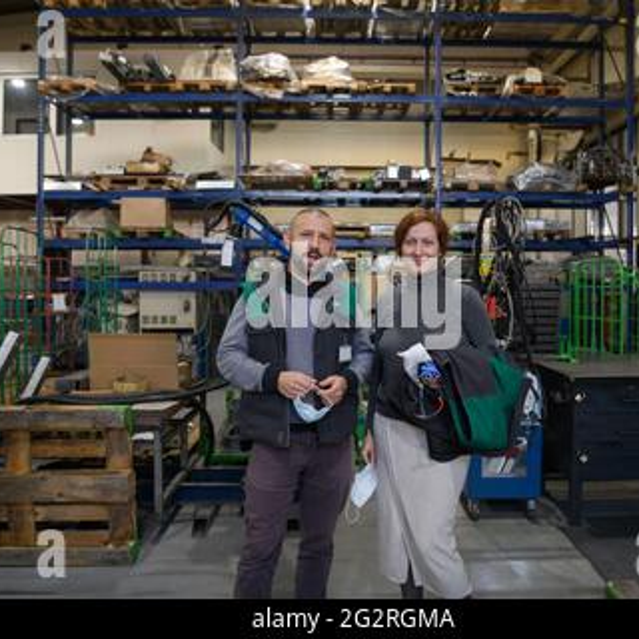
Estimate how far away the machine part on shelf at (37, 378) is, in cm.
352.6
